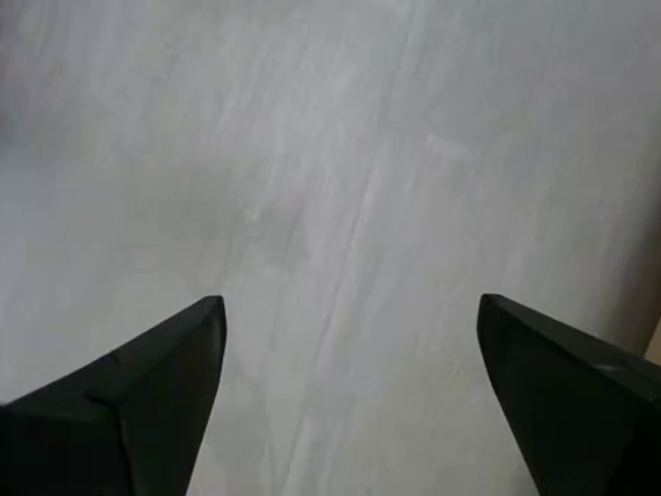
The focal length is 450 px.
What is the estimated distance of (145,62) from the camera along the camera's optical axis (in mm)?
213

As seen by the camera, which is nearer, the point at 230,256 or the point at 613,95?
the point at 230,256

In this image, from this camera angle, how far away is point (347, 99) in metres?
0.24

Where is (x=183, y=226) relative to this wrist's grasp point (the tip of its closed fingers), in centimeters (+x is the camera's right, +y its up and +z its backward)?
(-8.0, 3.0, -11.6)

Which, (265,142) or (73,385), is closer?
(73,385)

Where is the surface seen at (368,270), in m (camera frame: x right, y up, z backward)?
(0.021, -0.013, -0.254)

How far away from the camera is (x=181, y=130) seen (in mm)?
220

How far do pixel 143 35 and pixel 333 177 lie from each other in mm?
116

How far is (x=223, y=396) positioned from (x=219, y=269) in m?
0.07

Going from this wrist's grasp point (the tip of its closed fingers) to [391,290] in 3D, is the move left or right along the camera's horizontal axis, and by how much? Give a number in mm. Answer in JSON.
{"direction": "right", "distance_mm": 29}

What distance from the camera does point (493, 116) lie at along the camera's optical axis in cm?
26.5

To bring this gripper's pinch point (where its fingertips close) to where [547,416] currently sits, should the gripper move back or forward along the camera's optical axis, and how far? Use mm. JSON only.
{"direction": "back", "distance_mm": 28}

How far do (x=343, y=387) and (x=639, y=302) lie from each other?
0.21 m

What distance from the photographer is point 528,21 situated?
0.869 feet

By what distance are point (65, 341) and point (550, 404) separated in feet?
0.71

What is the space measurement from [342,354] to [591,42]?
24.0 centimetres

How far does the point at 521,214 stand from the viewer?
0.28 m

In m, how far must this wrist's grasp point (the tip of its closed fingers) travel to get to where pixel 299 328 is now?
0.14

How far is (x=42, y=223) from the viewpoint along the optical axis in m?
0.21

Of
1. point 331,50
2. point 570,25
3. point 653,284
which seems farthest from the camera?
point 653,284

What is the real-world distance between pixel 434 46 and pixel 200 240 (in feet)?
0.55

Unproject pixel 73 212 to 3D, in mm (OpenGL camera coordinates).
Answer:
(-124, 17, -210)

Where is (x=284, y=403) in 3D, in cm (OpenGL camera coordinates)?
(-2.6, -8.6, -24.8)

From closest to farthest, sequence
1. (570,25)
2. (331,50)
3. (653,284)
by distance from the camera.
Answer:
(331,50) → (570,25) → (653,284)

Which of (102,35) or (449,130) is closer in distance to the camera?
(102,35)

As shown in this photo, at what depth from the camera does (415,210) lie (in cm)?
25.8

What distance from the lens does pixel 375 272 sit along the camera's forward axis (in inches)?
10.04
